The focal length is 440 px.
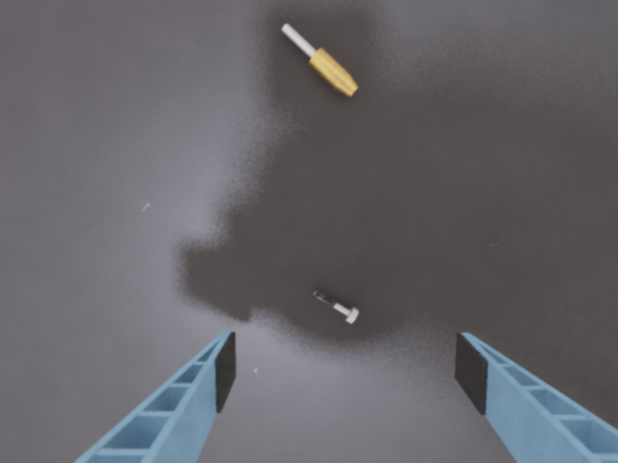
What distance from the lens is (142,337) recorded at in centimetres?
20.6

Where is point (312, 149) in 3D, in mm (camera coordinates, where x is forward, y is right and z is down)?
(197, 2, -37)

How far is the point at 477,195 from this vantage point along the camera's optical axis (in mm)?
200

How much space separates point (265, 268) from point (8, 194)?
4.70 inches

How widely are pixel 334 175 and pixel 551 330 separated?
125mm

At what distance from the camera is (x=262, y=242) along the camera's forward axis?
7.94 inches

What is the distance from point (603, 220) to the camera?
0.20 metres

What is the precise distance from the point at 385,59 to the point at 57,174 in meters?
0.15

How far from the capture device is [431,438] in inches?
8.36

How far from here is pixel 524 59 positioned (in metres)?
0.19

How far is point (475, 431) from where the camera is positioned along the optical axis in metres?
0.21

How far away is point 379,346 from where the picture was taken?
20.7 centimetres

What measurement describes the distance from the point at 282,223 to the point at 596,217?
143 millimetres

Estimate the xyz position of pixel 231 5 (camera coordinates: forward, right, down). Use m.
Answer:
(0.191, -0.033, -0.097)
